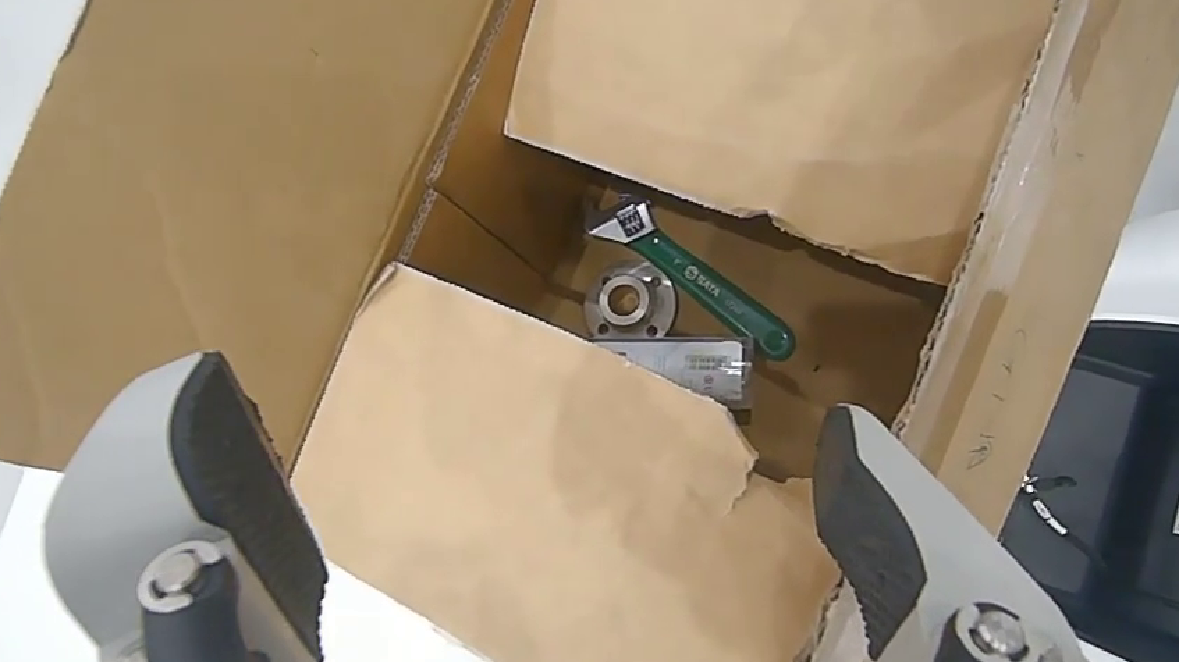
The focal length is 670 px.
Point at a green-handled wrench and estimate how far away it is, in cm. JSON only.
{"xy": [631, 224], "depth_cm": 39.6}
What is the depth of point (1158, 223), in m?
0.59
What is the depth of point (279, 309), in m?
0.26
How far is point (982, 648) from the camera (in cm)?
7.9
